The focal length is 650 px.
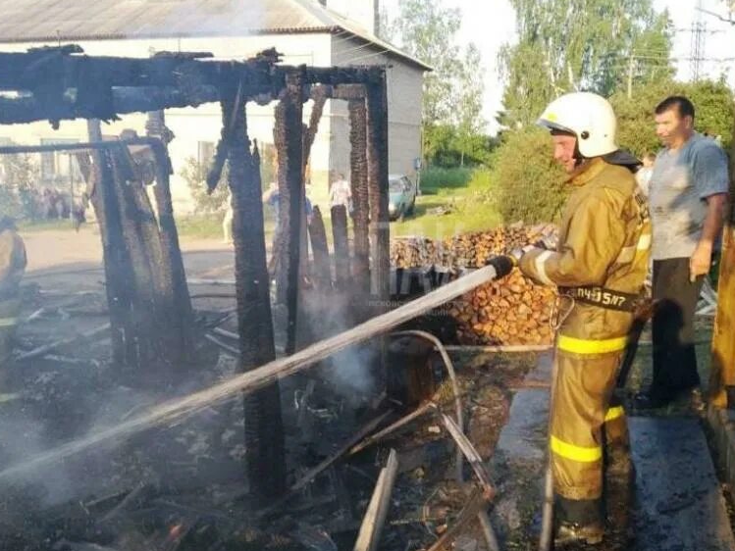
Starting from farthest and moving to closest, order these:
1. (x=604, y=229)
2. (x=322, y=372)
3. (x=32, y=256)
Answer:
(x=32, y=256) > (x=322, y=372) > (x=604, y=229)

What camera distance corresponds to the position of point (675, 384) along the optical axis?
507 cm

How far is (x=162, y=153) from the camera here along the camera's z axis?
6.51 metres

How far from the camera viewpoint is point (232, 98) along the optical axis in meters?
4.03

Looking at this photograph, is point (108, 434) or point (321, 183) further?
point (321, 183)

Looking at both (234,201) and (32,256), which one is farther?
(32,256)

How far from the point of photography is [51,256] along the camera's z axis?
51.6ft

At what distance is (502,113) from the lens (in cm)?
3848

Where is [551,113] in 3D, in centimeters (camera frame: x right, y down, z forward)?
(105, -93, 367)

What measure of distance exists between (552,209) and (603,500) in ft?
43.5

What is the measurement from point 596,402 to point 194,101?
2.95 m

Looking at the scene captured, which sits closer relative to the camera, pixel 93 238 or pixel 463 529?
pixel 463 529

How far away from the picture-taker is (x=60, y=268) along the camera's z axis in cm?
1399

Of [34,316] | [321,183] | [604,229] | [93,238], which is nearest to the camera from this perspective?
[604,229]

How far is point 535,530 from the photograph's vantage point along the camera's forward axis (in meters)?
3.74

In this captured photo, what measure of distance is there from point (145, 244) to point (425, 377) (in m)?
3.18

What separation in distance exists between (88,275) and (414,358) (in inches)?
387

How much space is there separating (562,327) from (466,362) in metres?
3.31

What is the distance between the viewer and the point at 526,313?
7.69 meters

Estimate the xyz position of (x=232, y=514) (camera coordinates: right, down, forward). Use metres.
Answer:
(-0.81, 1.44, 4.03)

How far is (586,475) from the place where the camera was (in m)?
3.54

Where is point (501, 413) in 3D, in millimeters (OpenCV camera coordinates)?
(1168, 1194, 5645)

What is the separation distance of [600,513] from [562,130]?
2150 millimetres
